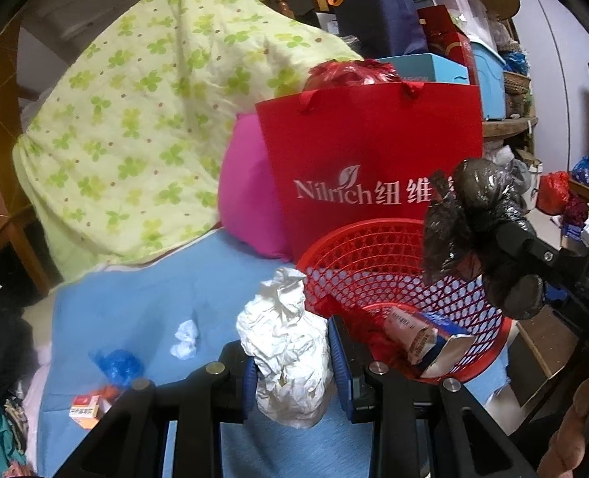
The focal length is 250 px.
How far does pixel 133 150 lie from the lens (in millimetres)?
827

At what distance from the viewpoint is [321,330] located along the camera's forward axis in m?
0.104

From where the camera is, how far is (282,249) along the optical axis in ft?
1.772

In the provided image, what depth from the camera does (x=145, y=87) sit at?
765 millimetres

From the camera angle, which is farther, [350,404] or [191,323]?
[191,323]

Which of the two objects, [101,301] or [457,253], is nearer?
[457,253]

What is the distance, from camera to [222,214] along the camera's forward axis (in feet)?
2.310

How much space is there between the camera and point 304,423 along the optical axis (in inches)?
3.57

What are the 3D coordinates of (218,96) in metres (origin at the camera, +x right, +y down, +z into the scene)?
(-0.249, -0.482, 0.707)

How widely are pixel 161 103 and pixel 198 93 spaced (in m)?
0.247

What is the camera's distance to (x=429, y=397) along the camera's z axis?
5.8cm

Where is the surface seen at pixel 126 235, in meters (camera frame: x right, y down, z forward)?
(-0.628, -0.026, 0.778)

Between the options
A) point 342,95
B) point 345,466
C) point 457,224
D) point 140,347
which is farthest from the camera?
point 140,347

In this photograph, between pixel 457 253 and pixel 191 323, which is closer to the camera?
pixel 457 253

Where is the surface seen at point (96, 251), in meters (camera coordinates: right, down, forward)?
(-0.817, 0.034, 0.788)

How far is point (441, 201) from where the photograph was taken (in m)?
0.107

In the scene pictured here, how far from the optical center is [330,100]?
27.3 centimetres

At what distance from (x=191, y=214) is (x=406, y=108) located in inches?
32.54

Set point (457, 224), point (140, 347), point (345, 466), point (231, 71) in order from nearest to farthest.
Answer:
point (457, 224) → point (345, 466) → point (140, 347) → point (231, 71)

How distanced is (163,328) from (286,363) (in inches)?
17.55

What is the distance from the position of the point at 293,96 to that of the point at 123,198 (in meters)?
0.869

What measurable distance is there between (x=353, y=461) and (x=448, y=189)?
0.272m

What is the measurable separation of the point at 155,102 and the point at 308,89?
0.713m
